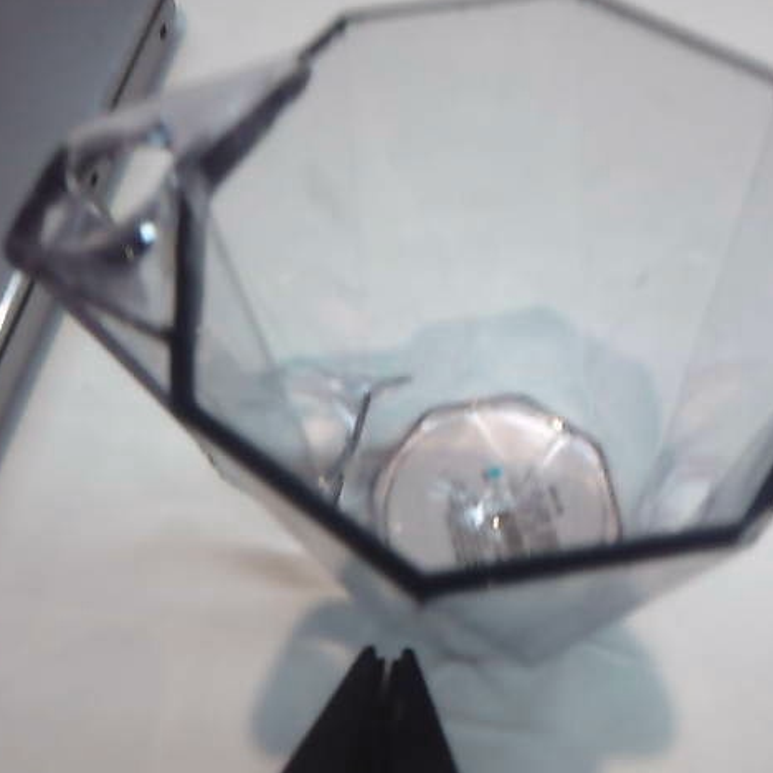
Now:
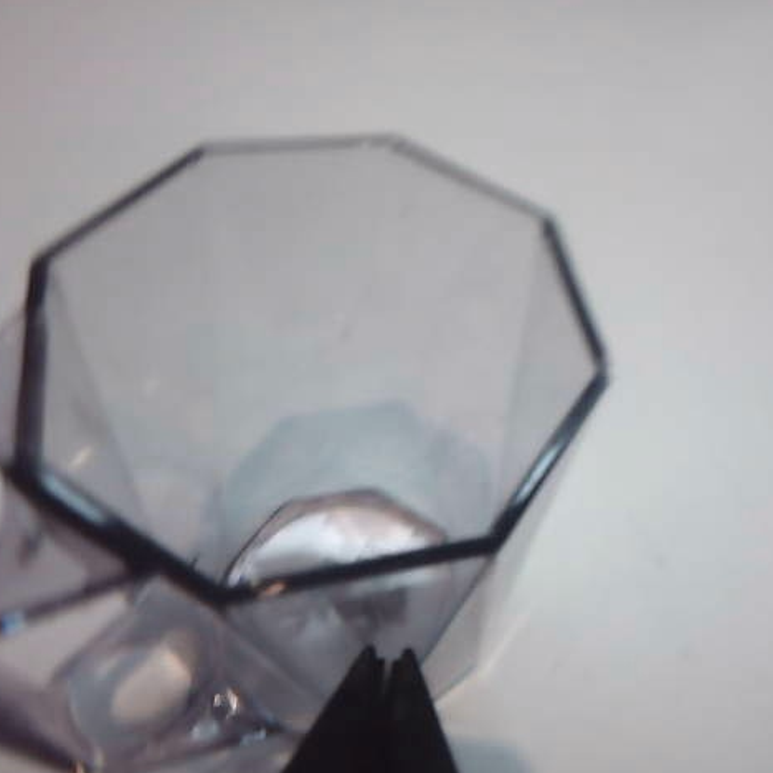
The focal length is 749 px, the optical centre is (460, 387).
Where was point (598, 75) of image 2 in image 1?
out of view
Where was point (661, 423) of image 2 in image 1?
out of view
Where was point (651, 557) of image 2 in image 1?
out of view
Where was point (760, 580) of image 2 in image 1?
out of view
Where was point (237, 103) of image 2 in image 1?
out of view
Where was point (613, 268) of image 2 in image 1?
out of view
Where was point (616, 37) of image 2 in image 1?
out of view
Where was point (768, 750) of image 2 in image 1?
out of view
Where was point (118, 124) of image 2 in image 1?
out of view
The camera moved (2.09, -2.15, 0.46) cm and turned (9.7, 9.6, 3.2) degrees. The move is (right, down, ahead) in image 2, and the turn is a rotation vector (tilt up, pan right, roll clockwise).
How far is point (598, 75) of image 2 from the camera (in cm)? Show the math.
Same point in image 1: out of view, so can't triangulate
Depth ≈ 33.4 cm
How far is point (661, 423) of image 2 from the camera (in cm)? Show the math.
Same point in image 1: out of view, so can't triangulate
Depth ≈ 22.5 cm
